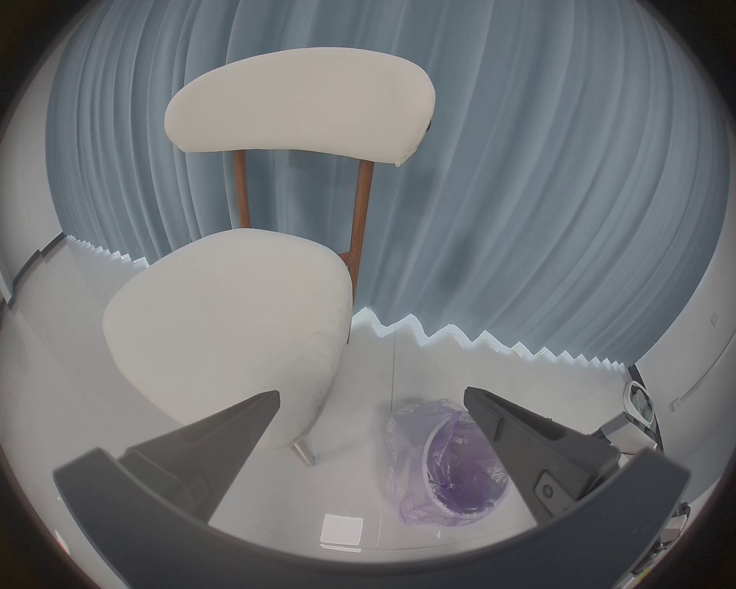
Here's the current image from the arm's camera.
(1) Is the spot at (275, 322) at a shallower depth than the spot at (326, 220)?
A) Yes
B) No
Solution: A) Yes
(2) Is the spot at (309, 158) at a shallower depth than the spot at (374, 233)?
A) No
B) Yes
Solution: B) Yes
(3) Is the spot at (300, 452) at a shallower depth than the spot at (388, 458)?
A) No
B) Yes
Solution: B) Yes
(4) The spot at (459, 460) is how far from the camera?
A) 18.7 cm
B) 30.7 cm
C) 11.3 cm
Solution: B) 30.7 cm
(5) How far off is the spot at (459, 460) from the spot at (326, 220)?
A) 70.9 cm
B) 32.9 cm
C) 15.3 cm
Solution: A) 70.9 cm
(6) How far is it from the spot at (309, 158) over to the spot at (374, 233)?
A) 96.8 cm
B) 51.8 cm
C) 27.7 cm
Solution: C) 27.7 cm
